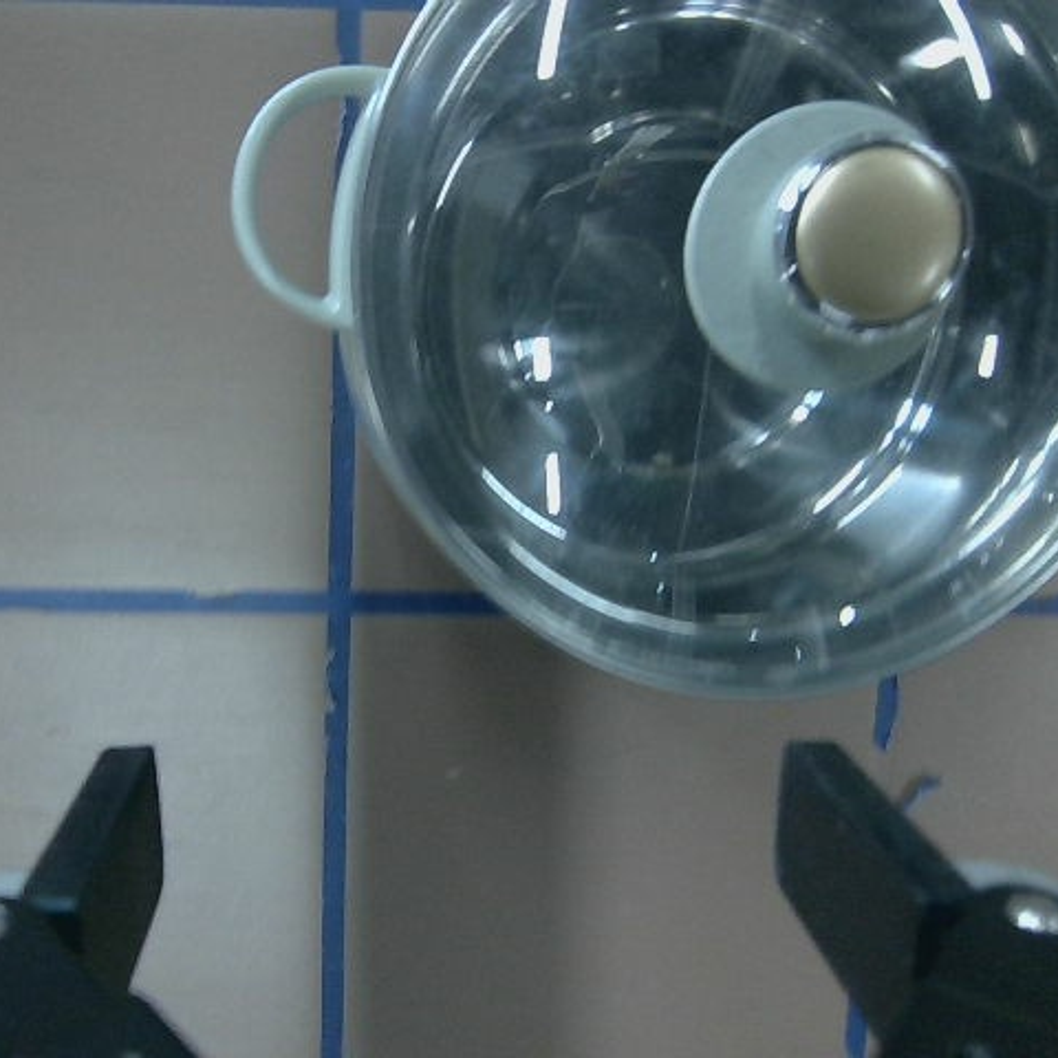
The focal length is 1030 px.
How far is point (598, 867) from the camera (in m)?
0.454
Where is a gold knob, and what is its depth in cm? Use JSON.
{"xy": [882, 225], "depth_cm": 22.6}
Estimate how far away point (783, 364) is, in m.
0.253
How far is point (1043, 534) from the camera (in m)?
0.305
